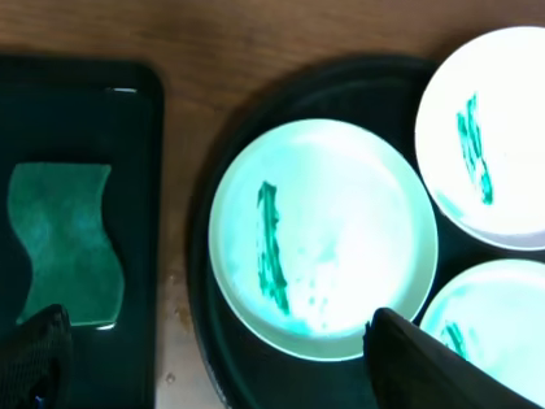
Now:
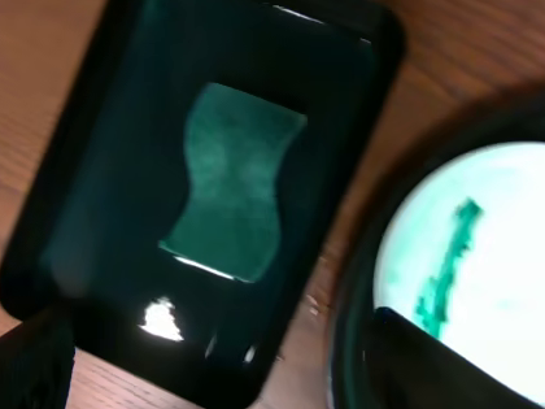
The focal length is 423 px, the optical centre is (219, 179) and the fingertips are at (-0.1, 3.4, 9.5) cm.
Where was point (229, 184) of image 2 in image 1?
[61, 244]
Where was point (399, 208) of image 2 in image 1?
[211, 211]
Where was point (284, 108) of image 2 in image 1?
[88, 164]
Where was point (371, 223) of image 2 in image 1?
[194, 231]
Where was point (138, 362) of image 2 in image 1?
out of view
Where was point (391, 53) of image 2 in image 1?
[158, 95]
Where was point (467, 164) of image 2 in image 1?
[249, 156]
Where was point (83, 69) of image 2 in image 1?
out of view
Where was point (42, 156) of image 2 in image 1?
out of view
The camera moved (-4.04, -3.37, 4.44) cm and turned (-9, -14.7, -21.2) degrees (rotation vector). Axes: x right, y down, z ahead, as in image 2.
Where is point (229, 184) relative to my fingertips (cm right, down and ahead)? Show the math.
In image 1: (61, 244)
Lens distortion: small
Corrected for the turn = (61, 244) rotated by (9, 14.7, 21.2) degrees = (174, 138)
Disparity in x = 174 - 229 = -55 px
Pixels from centre = 174 - 219 = -45 px
Depth = (focal length · move right - pixels from centre · move ahead) / disparity = (423 · (-4.04) - (-45) · 4.44) / (-55) = (-1708.92 - (-199.8)) / (-55) = -1509.12 / (-55) = 27.4 cm
Right of the camera = (x - centre x) · depth / focal length = (229 - 219) · 27.4 / 423 = 0.6 cm
Down from the camera = (y - centre y) · depth / focal length = (184 - 179) · 27.4 / 423 = 0.3 cm
From the fingertips = (right, down, depth) - fingertips = (0.6, 0.3, 27.4) - (-0.1, 3.4, 9.5) = (0.7, -3.1, 17.9) cm
Would the fingertips close on that exact spot? no
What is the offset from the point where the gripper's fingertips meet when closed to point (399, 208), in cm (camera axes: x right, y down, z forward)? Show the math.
In image 1: (211, 211)
Lens distortion: small
Corrected for the turn = (211, 211) rotated by (9, 14.7, 21.2) degrees = (320, 161)
Disparity in x = 320 - 399 = -79 px
Pixels from centre = 320 - 219 = 101 px
Depth = (focal length · move right - pixels from centre · move ahead) / disparity = (423 · (-4.04) - 101 · 4.44) / (-79) = (-1708.92 - 448.44) / (-79) = -2157.36 / (-79) = 27.3 cm
Right of the camera = (x - centre x) · depth / focal length = (399 - 219) · 27.3 / 423 = 11.6 cm
Down from the camera = (y - centre y) · depth / focal length = (208 - 179) · 27.3 / 423 = 1.9 cm
From the fingertips = (right, down, depth) - fingertips = (11.6, 1.9, 27.3) - (-0.1, 3.4, 9.5) = (11.7, -1.5, 17.8) cm
Would the fingertips close on that exact spot? no
